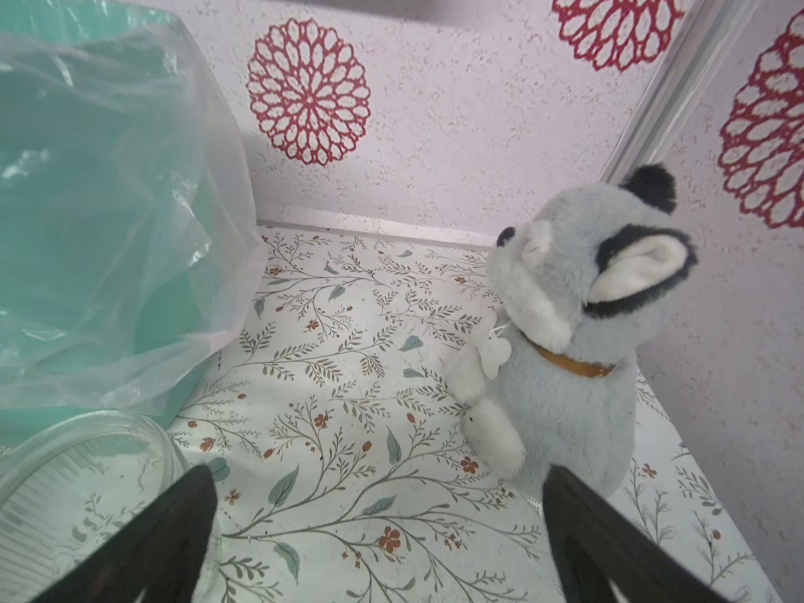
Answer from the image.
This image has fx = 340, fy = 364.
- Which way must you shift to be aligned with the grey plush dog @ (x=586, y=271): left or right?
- Right
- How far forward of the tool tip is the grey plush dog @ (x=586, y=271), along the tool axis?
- 11.7 cm
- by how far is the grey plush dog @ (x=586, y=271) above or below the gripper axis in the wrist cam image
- 1.3 cm up
